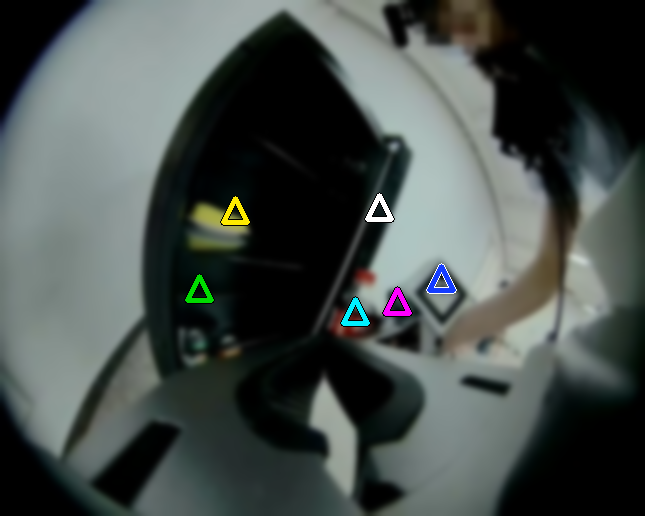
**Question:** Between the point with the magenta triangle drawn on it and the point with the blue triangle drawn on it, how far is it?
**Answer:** ~6.9 centimeters

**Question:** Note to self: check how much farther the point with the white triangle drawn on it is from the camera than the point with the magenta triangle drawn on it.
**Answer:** ~14.8 centimeters

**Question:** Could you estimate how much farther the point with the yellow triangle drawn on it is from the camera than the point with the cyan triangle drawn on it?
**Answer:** ~23.6 centimeters

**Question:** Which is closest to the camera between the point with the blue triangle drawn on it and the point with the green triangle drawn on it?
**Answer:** the point with the blue triangle drawn on it

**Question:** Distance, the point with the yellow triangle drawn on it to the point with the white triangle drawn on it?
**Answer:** ~41.1 centimeters

